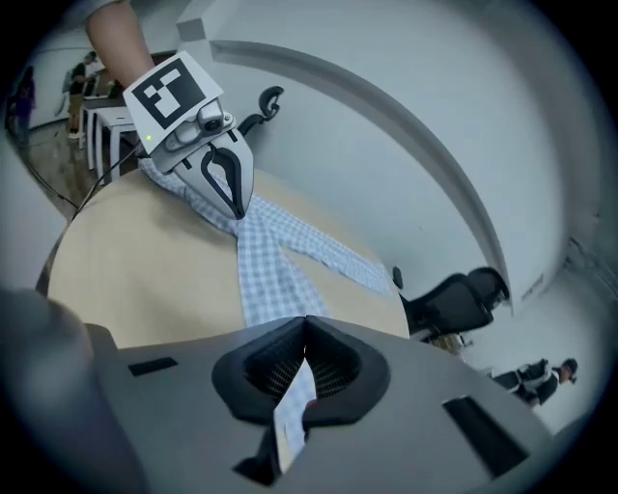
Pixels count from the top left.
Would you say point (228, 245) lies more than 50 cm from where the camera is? Nope.
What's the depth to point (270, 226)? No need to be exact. Estimated at 38 cm.
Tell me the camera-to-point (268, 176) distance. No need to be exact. It's about 69 cm away.
